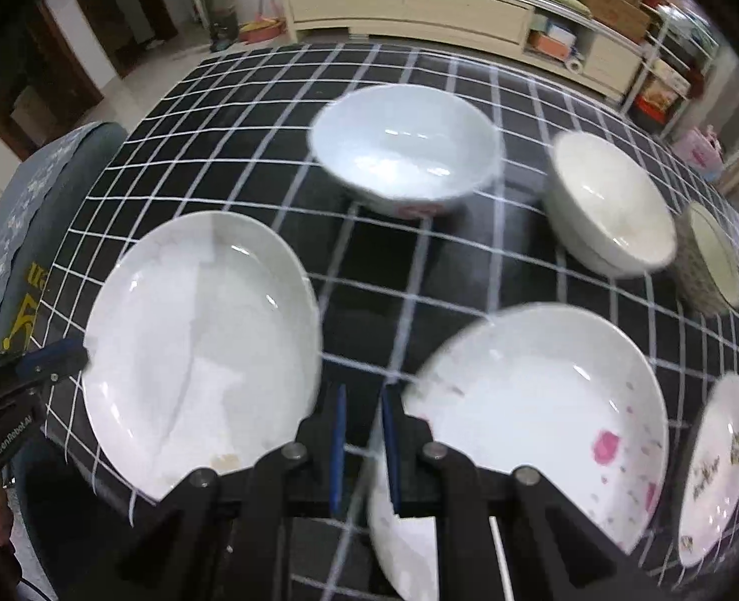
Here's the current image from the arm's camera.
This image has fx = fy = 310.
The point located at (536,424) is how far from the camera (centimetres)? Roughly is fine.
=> around 15 centimetres
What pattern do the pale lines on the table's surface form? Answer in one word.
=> Grid
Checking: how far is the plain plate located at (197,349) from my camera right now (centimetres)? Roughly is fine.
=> around 17 centimetres
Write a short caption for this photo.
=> A black gripper reaches over a table set with several bowls and plates.
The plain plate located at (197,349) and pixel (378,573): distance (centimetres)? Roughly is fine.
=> around 18 centimetres
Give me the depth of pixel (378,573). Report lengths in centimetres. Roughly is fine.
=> around 13 centimetres
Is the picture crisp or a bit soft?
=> It is a bit soft, with some blur on the dishes.
